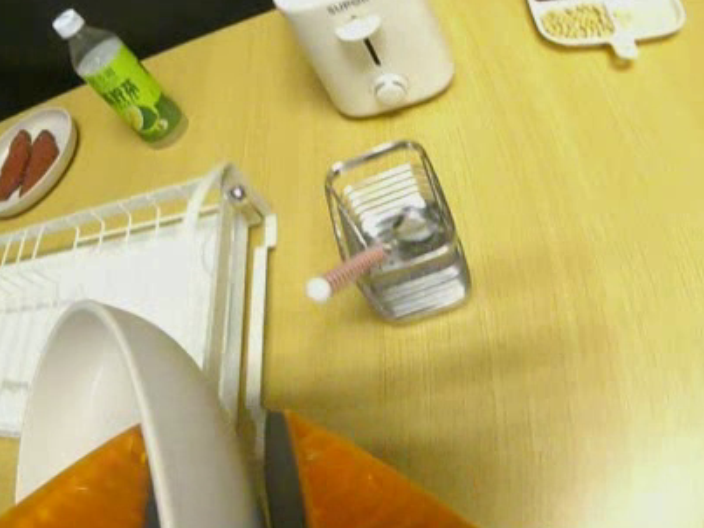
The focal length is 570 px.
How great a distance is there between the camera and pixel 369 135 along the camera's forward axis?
0.523 meters

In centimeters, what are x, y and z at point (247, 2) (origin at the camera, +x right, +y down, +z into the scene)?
(-13.3, -41.6, 70.9)

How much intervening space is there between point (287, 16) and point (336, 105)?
0.127 meters

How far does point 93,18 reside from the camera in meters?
0.676

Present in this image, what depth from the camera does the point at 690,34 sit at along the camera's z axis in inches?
17.72

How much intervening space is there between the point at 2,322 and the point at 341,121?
0.436 meters

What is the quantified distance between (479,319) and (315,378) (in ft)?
0.411

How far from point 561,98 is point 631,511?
1.253 ft

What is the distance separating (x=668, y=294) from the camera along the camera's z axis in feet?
1.138

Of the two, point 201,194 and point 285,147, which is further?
point 285,147

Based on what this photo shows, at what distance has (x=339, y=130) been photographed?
53.9cm

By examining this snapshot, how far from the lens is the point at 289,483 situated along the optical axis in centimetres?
11.3

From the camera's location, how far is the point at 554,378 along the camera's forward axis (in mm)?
346

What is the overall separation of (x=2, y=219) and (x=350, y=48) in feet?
1.669

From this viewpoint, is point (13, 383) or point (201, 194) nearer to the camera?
point (201, 194)

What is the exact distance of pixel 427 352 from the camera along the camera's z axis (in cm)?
39.0

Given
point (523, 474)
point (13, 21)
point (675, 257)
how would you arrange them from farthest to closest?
point (13, 21), point (675, 257), point (523, 474)

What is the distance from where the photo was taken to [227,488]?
108 mm

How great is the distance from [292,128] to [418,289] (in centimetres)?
28.0

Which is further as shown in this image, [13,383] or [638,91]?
[13,383]

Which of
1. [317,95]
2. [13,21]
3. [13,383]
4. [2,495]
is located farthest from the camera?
[13,21]

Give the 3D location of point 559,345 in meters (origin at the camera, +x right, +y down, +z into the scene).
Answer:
(0.138, 0.063, 0.358)

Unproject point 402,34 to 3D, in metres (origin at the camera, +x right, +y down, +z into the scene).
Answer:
(0.048, -0.210, 0.430)
